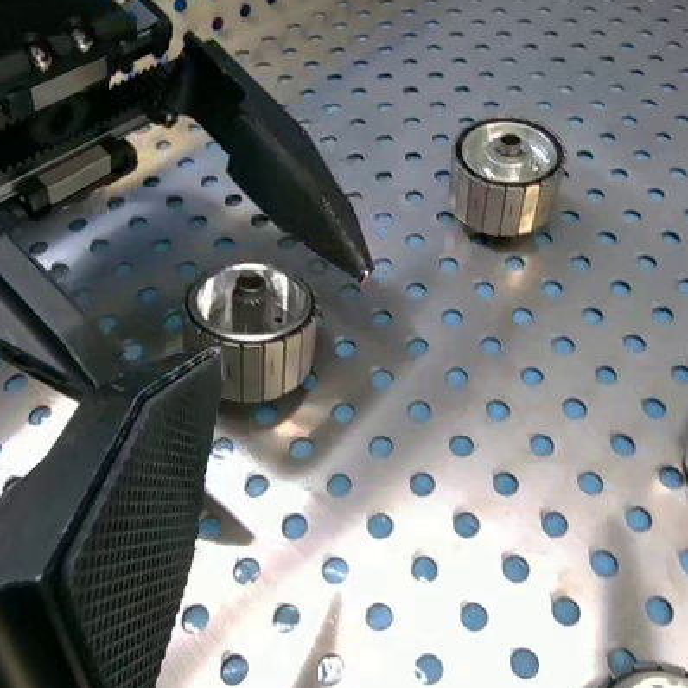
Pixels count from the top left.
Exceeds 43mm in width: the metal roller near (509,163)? No.
